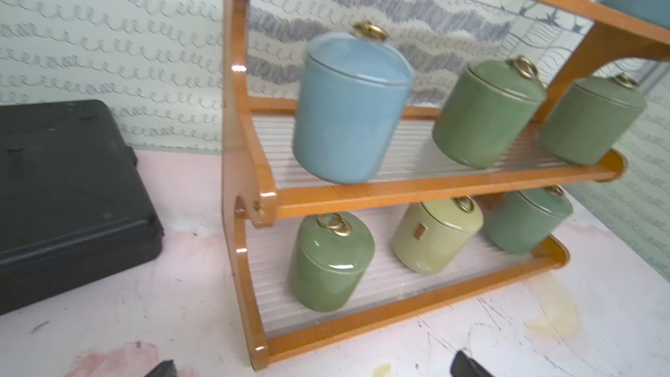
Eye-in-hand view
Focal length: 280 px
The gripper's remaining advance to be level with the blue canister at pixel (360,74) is 117 millimetres.
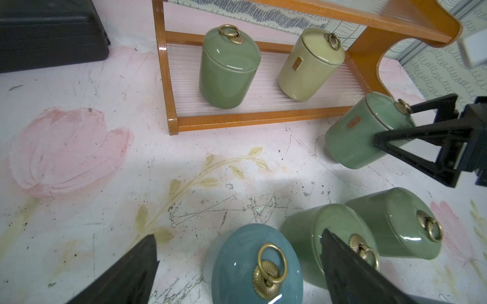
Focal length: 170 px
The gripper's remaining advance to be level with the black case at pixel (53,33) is 176 millimetres.
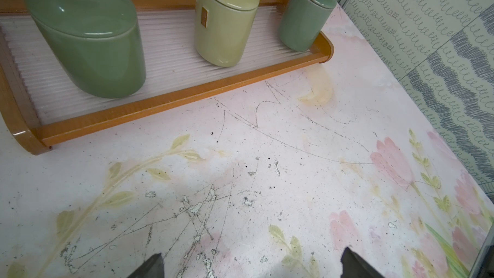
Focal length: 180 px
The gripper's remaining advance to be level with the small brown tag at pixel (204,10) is 219 millimetres.
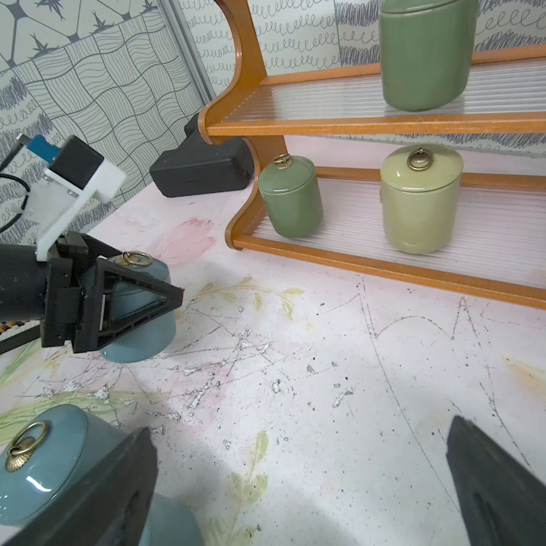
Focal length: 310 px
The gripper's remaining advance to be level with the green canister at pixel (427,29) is 217 millimetres.
